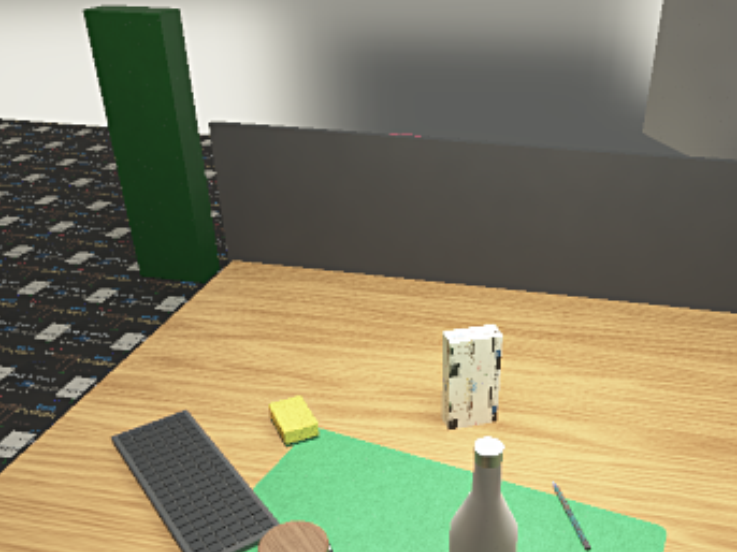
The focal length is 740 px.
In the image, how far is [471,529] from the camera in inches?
29.78

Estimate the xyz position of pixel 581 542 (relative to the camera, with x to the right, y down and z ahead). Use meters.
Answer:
(0.299, 0.377, 0.990)

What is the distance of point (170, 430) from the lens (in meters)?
1.259

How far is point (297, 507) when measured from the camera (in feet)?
3.586

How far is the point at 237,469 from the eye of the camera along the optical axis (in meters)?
1.183

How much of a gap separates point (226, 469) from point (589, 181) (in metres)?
0.948

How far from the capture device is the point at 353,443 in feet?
4.023

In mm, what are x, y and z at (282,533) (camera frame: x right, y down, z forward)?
(-101, 304, 860)

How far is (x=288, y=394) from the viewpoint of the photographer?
137.0 centimetres

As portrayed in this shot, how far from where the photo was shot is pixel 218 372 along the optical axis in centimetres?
144.6

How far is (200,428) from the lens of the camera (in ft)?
4.136

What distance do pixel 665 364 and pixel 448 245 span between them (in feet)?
1.857

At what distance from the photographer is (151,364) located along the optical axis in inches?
58.40

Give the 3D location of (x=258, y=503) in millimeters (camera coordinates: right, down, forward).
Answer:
(-161, 337, 1086)
